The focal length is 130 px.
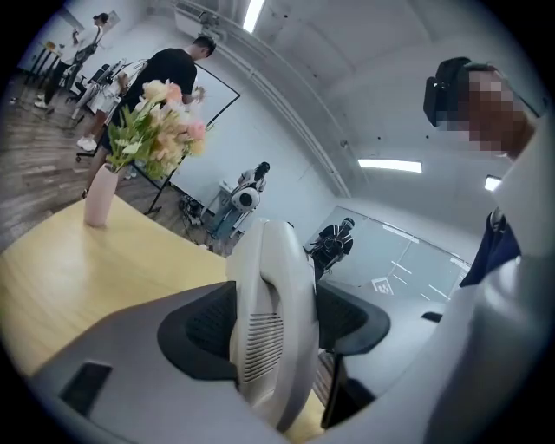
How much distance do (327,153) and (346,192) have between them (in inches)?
49.12

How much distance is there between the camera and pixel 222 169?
103.96 inches

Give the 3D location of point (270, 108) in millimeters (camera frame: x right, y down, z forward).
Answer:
(-168, -2644, 2542)

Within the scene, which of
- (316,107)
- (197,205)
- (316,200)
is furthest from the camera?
(316,200)

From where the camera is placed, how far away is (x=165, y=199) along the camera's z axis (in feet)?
5.87

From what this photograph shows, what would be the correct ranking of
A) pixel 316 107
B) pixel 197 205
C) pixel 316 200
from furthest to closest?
pixel 316 200, pixel 316 107, pixel 197 205

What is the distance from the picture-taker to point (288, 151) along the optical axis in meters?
3.05

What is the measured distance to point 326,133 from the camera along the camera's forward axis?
309.0 cm

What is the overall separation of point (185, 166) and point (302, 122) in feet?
8.67

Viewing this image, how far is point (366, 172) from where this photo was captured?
3.42 m

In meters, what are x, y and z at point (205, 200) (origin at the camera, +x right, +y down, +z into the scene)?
(-1.593, -0.441, 2.702)

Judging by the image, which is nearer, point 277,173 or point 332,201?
point 277,173

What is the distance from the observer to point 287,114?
92.20 inches

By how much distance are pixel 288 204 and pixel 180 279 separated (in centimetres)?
334.2

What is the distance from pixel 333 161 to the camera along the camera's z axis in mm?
3465

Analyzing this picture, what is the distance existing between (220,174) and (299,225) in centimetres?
251.7

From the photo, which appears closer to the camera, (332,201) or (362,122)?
(362,122)

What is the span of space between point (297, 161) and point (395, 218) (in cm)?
275.6

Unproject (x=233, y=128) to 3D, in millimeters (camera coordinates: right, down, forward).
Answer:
(-947, -2001, 2436)

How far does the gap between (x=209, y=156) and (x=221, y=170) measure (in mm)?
399

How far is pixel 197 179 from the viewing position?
2500mm

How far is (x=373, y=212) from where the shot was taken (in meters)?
2.90

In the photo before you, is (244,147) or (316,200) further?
(316,200)
